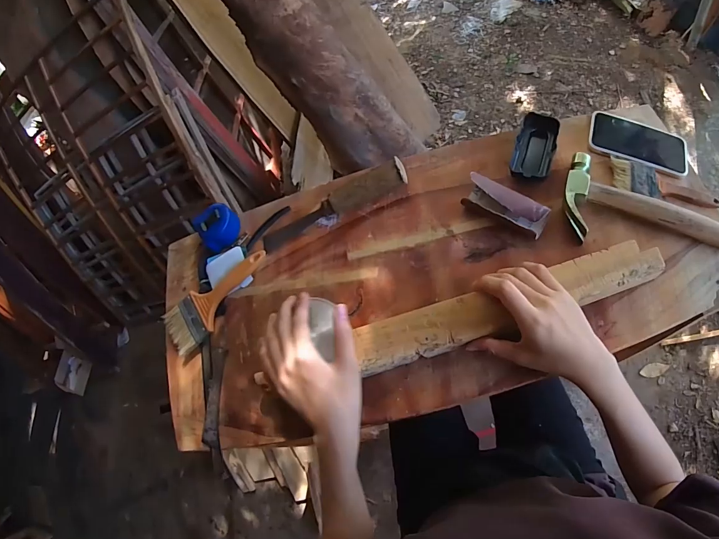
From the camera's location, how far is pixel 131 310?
1.67 m

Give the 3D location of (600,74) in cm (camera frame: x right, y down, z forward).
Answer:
(116.3, -100.9, 147.5)

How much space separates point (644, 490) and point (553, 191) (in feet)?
1.29

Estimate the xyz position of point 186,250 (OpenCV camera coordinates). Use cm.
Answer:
(-27.7, -2.7, 56.2)

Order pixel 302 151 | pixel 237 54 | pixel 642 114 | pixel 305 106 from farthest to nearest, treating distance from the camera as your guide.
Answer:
pixel 302 151 > pixel 305 106 > pixel 237 54 > pixel 642 114

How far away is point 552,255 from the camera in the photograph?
397mm

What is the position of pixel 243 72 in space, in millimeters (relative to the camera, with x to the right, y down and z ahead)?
(-436, -657, 1163)

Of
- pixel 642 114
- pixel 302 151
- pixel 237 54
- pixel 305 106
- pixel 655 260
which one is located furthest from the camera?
pixel 302 151

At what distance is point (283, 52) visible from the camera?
100.7cm

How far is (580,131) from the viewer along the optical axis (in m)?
0.44

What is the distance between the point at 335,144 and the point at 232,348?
1.09 metres

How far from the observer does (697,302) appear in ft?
1.04

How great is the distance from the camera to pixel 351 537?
36.3cm

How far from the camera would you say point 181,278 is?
545 millimetres

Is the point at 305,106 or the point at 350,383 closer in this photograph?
the point at 350,383

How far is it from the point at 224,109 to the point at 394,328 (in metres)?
1.37

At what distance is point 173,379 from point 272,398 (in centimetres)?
17.7

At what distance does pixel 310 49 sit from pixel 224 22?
0.32m

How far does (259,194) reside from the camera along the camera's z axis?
1.64 m

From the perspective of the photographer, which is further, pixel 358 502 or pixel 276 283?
pixel 276 283

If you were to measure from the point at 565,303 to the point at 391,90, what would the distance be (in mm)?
1221

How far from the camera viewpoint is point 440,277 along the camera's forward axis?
0.43 m
